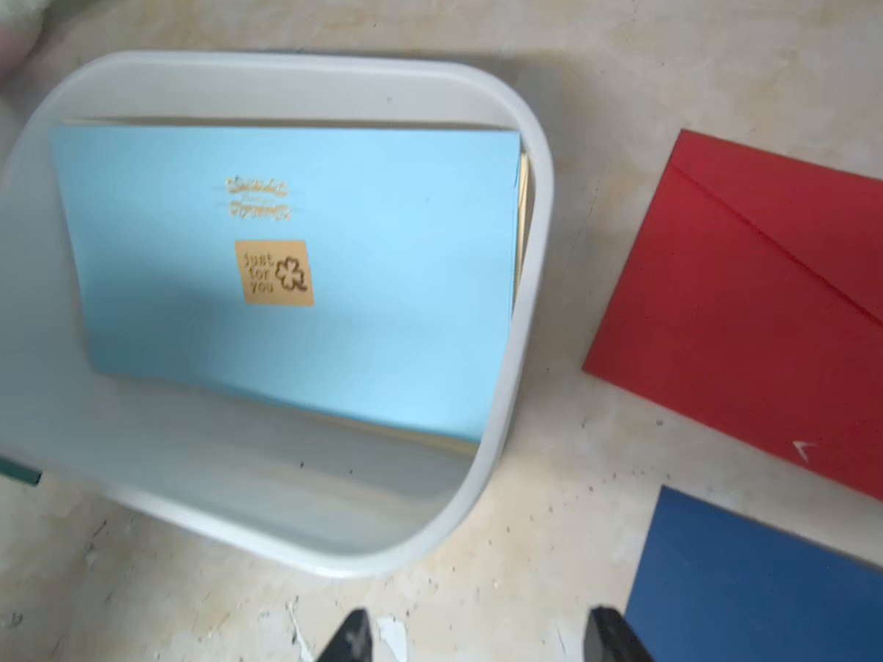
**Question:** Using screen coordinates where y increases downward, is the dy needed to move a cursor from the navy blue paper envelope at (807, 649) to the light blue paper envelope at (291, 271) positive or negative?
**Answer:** Negative.

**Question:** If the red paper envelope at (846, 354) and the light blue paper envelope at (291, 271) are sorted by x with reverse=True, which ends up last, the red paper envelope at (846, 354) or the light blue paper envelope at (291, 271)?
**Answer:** The light blue paper envelope.

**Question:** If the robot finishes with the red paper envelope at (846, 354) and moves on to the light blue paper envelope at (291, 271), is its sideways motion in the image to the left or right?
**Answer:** Left.

